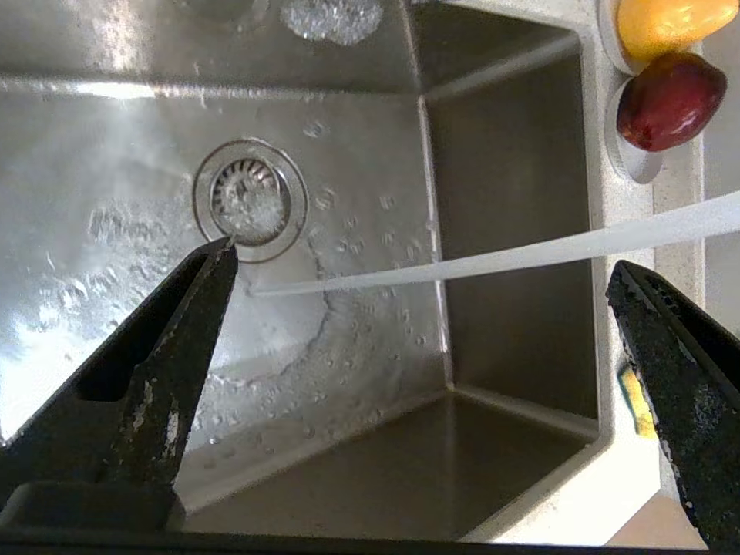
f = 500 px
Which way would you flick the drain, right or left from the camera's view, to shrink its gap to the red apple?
right

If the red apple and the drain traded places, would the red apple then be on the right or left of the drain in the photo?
left

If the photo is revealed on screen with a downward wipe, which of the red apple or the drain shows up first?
the red apple

